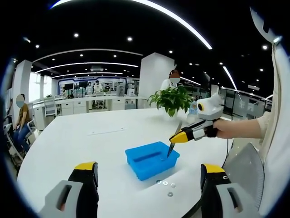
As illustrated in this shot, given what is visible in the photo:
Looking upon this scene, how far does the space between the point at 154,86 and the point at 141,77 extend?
0.90 metres

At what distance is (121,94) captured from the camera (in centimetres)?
333.8

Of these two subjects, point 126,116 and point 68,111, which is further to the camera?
point 68,111

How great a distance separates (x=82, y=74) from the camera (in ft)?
14.60

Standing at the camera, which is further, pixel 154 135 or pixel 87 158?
pixel 154 135

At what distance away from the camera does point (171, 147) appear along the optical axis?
26.6 cm

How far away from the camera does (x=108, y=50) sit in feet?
9.15

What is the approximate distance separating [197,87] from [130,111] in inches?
193.75

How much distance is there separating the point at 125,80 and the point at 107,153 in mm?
5720

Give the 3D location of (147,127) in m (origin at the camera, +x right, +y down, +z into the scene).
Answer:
(-0.020, 0.071, 0.688)

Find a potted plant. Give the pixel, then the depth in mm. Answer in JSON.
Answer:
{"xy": [171, 99], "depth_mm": 729}

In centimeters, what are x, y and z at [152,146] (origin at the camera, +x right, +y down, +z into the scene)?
(0.9, 12.1, 37.9)

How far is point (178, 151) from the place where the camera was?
1.379 ft

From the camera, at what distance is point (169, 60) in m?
3.12

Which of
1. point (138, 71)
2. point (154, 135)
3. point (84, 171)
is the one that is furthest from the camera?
point (138, 71)

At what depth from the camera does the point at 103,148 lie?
1.290 ft

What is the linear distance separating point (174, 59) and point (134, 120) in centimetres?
378.9

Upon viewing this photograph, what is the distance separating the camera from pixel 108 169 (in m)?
0.28
